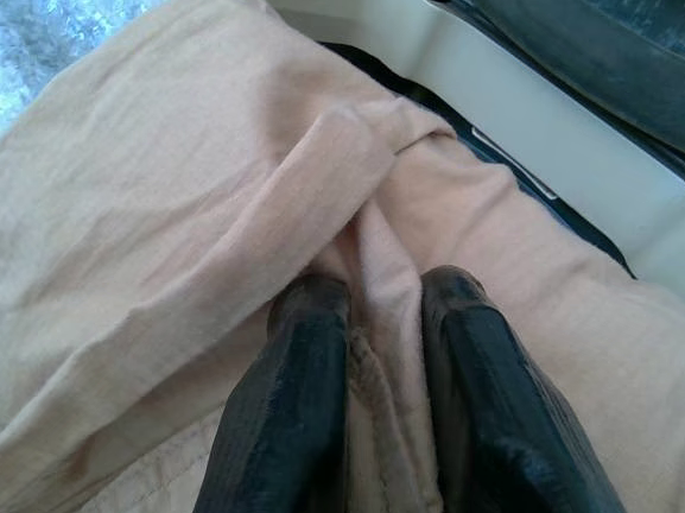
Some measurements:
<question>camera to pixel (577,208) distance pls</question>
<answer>The estimated depth of pixel (577,208) from the camera is 389 millimeters.</answer>
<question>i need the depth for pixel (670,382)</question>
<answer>The distance from the camera to pixel (670,382) comes out to 93 millimeters.</answer>
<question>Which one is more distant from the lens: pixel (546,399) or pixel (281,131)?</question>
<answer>Of pixel (546,399) and pixel (281,131), the more remote from the camera is pixel (281,131).</answer>
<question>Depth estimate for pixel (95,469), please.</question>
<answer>From where the picture was taken, pixel (95,469) is about 94 millimeters away.</answer>
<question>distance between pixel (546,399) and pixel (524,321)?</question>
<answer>The 3D distance between pixel (546,399) and pixel (524,321) comes to 45 millimeters.</answer>
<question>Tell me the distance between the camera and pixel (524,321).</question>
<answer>The depth of pixel (524,321) is 105 millimeters.</answer>
